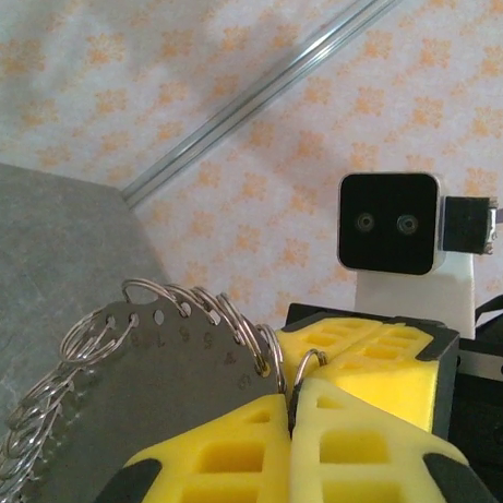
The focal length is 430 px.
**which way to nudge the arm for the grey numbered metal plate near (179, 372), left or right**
Left.

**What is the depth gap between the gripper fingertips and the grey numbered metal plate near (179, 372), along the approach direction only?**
2.2 cm.

